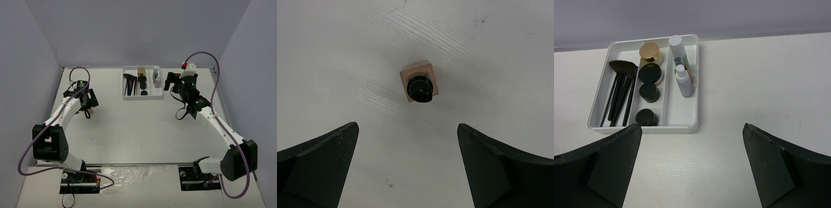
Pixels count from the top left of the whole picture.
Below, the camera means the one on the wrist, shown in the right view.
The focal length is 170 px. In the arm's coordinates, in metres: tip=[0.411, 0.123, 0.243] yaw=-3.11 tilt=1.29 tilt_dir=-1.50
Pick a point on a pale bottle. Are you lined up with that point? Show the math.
Pale bottle: pixel (683, 81)
Spot straight below the gripper: (709, 160)
Error right in the image ~ -0.042 m
Error up in the image ~ 0.155 m
Image right, in the arm's axes = (cos(yaw), sin(yaw)) = (cos(-3.11), sin(-3.11)) = (-1.000, -0.032)
Image up, in the arm's axes = (-sin(yaw), cos(yaw)) = (0.032, -1.000)
Move = error right * image right + error up * image up = -0.042 * (-1.000, -0.032) + 0.155 * (0.032, -1.000) = (0.047, -0.154) m
Goal = tip + move = (0.411, 0.123) + (0.047, -0.154) = (0.458, -0.031) m
Distance to move = sqrt(0.047**2 + (-0.154)**2) = 0.161 m
Lined up (within 0.02 m)? 0.161 >= 0.02, so no
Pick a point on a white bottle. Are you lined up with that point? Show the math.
White bottle: pixel (676, 45)
Spot straight below the gripper: (709, 160)
Error right in the image ~ -0.052 m
Error up in the image ~ 0.220 m
Image right, in the arm's axes = (cos(yaw), sin(yaw)) = (cos(-3.11), sin(-3.11)) = (-1.000, -0.032)
Image up, in the arm's axes = (-sin(yaw), cos(yaw)) = (0.032, -1.000)
Move = error right * image right + error up * image up = -0.052 * (-1.000, -0.032) + 0.220 * (0.032, -1.000) = (0.059, -0.218) m
Goal = tip + move = (0.411, 0.123) + (0.059, -0.218) = (0.470, -0.095) m
Distance to move = sqrt(0.059**2 + (-0.218)**2) = 0.226 m
Lined up (within 0.02 m)? 0.226 >= 0.02, so no
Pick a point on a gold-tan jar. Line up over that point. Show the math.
Gold-tan jar: pixel (649, 51)
Spot straight below the gripper: (709, 160)
Error right in the image ~ -0.144 m
Error up in the image ~ 0.280 m
Image right, in the arm's axes = (cos(yaw), sin(yaw)) = (cos(-3.11), sin(-3.11)) = (-1.000, -0.032)
Image up, in the arm's axes = (-sin(yaw), cos(yaw)) = (0.032, -1.000)
Move = error right * image right + error up * image up = -0.144 * (-1.000, -0.032) + 0.280 * (0.032, -1.000) = (0.153, -0.275) m
Goal = tip + move = (0.411, 0.123) + (0.153, -0.275) = (0.564, -0.152) m
Distance to move = sqrt(0.153**2 + (-0.275)**2) = 0.315 m
Lined up before moving (within 0.02 m)? 0.315 >= 0.02, so no
